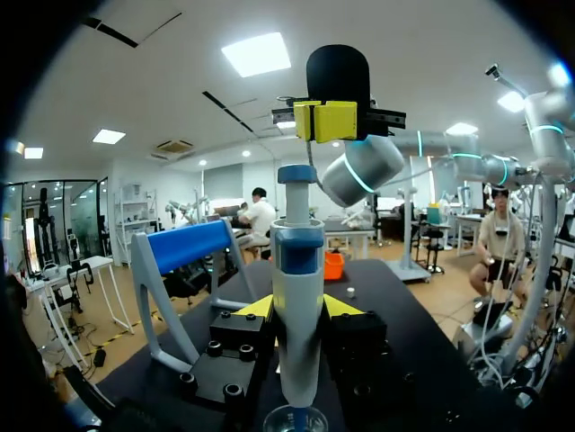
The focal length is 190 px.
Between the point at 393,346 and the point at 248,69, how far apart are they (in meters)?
2.42

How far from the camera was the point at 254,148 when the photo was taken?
4462mm

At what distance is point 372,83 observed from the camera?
1.87 metres

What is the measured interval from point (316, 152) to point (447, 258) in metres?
4.32

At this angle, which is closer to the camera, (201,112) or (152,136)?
(201,112)

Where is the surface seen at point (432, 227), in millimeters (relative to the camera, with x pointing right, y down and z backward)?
(1913, 34, -2181)

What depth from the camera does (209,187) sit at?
5926mm

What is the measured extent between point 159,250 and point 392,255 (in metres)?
3.92

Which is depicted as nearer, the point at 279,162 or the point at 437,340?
the point at 437,340

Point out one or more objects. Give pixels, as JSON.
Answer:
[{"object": "plunger", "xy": [297, 175]}, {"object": "pipette", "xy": [299, 261]}]

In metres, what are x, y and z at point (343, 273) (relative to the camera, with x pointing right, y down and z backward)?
(0.202, 0.205, -0.777)

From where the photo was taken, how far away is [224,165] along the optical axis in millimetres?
5597

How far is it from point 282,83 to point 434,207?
2.73 meters

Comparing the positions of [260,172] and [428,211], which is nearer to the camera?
[428,211]

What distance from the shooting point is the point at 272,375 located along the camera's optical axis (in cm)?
26.6

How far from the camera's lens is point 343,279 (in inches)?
28.10

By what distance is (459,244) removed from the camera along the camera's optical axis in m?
2.72

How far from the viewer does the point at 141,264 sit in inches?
8.13
